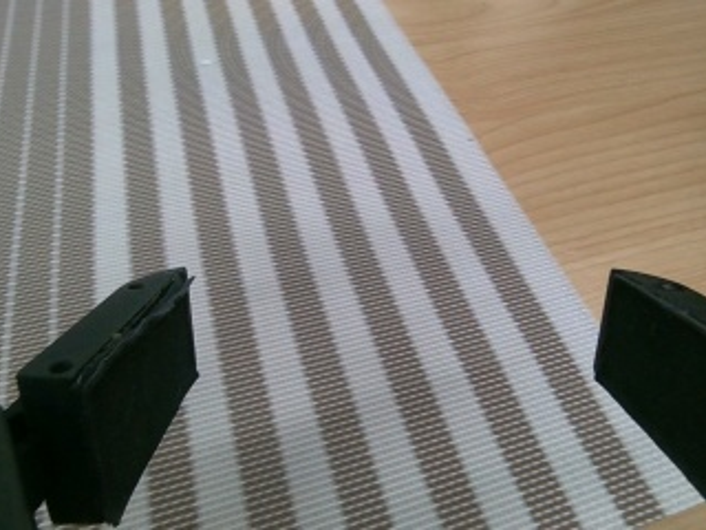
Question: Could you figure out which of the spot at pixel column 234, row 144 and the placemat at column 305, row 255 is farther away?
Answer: Farther: the spot at pixel column 234, row 144

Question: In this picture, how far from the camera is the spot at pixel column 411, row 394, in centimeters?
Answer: Maybe 13.7 centimeters.

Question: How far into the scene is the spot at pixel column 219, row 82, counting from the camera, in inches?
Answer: The depth is 8.4 inches.

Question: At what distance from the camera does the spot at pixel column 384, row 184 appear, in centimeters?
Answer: It's roughly 18.3 centimeters from the lens.

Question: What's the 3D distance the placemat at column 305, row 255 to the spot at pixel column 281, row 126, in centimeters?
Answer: My estimate is 6.6 centimeters.

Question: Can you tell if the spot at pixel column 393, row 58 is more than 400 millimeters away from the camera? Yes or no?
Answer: No.

